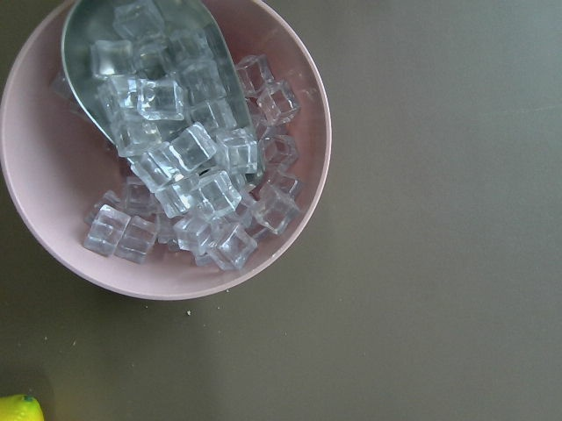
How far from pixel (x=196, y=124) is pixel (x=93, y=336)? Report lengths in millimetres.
212 mm

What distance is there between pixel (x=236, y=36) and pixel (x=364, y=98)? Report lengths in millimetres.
121 mm

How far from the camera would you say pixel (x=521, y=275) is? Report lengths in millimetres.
352 mm

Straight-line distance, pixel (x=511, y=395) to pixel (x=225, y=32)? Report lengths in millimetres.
382 mm

